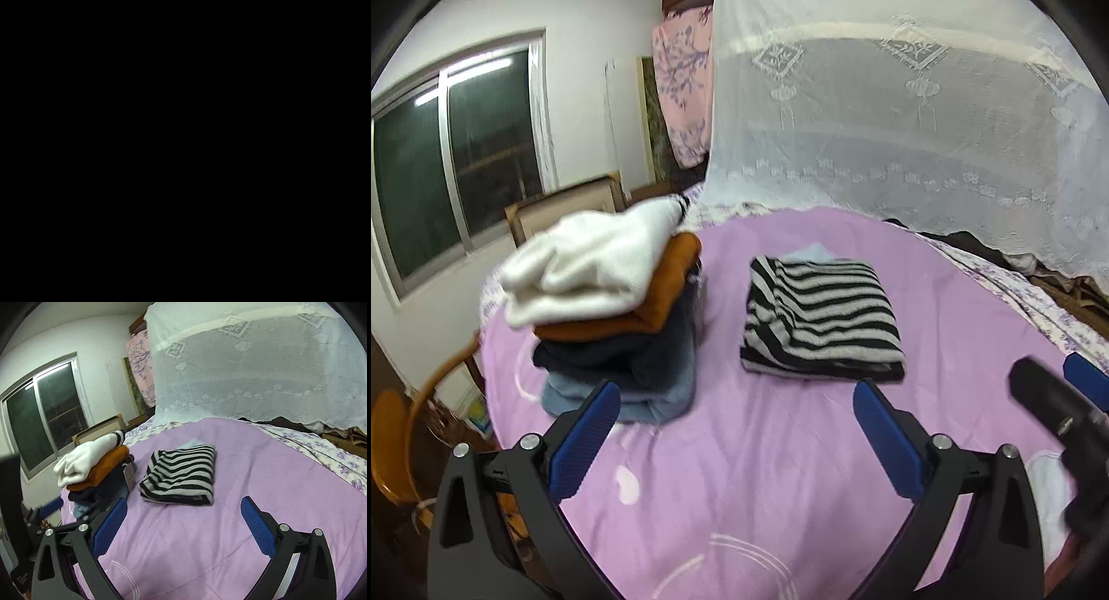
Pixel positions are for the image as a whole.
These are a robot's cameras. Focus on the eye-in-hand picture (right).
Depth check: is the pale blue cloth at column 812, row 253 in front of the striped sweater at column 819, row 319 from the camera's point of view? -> No.
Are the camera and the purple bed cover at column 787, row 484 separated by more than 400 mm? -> No.
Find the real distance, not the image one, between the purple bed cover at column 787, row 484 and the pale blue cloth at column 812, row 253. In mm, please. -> 449 mm.
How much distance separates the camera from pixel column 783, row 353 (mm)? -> 297 mm.
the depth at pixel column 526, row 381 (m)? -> 0.310 m.
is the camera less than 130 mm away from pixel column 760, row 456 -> No.
